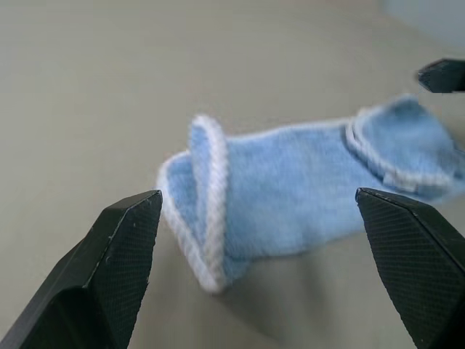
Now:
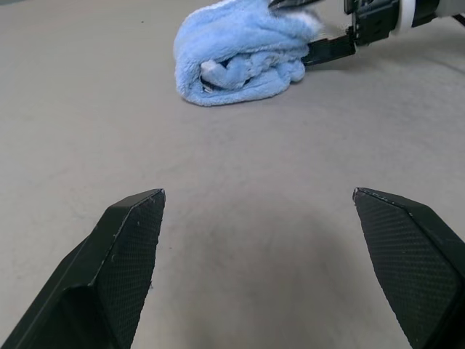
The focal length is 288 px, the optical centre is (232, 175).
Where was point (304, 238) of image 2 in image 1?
[360, 275]
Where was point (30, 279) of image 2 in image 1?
hidden
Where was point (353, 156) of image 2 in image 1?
hidden
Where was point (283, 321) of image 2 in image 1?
[331, 339]
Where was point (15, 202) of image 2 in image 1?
[104, 132]
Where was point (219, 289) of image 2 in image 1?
[280, 289]
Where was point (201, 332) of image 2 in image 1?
[259, 320]
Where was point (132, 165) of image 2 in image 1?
hidden
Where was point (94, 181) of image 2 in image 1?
[180, 144]
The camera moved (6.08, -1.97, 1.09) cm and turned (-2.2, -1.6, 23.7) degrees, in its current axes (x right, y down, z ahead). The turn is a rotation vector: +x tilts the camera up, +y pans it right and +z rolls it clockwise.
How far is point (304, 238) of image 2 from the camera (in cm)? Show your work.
Match in image 1: (360, 275)
Lens distortion: small
Without the rotation = (360, 275) rotated by (2.2, 1.6, -23.7) degrees = (396, 203)
Disparity in x = 396 - 304 = 92 px
Pixels from centre = 396 - 232 = 164 px
Depth = (focal length × move right - pixels from centre × move ahead) / disparity = (288 × 6.08 - 164 × 1.09) / 92 = (1751.04 - 178.76) / 92 = 1572.28 / 92 = 17.1 cm
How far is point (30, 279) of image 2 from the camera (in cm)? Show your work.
Match in image 1: hidden, so can't triangulate
Depth ≈ 16.4 cm
